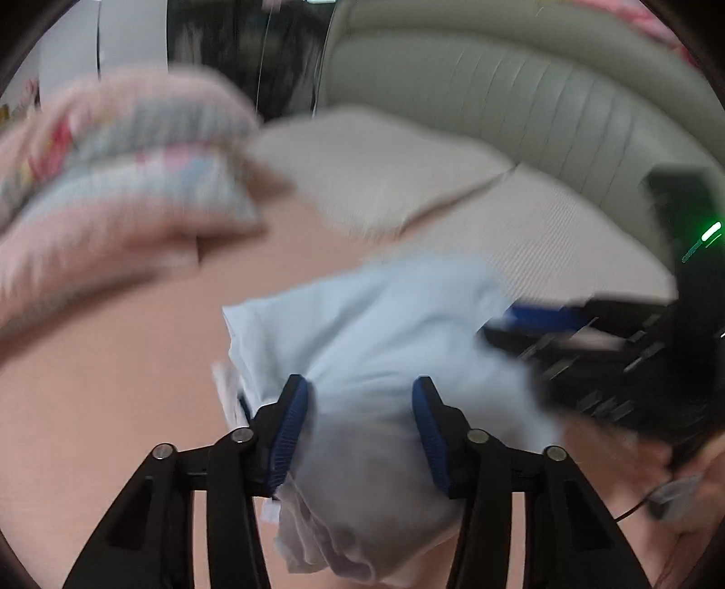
Work out how far the spot at (409, 235) is from the camera's viewpoint. I need it in mm. Answer: 352
What's the depth of the spot at (398, 203) in this frame (mm)? Answer: 360
Determine whether the spot at (514, 112) or the spot at (159, 376) is closer to the camera. Answer: spot at (159, 376)
dist the spot at (362, 78) to the spot at (409, 235) (mm)? Answer: 645
